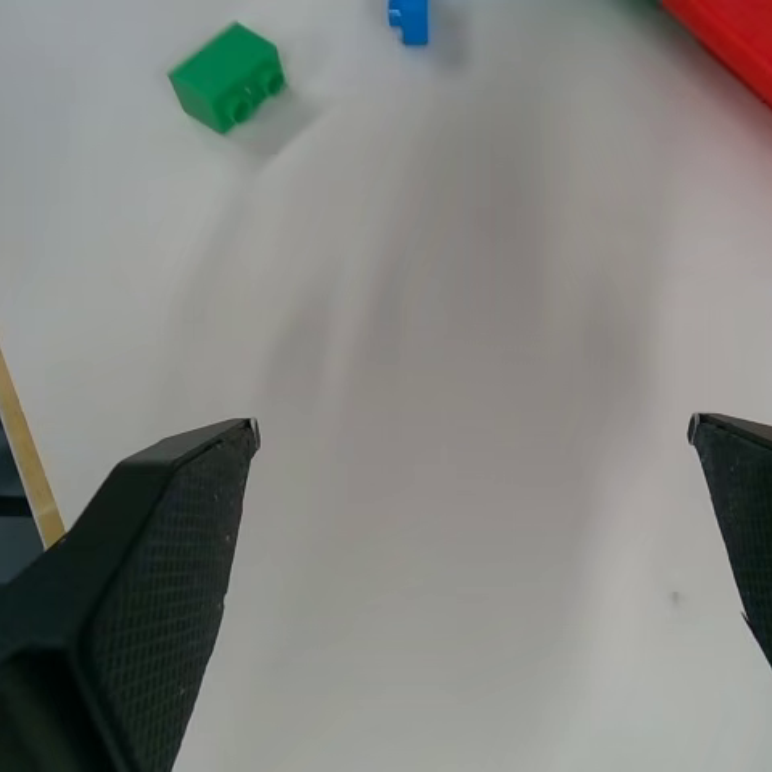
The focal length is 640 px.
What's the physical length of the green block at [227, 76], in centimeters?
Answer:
3.6 centimeters.
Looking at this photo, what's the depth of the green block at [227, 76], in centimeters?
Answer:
20.2 centimeters.
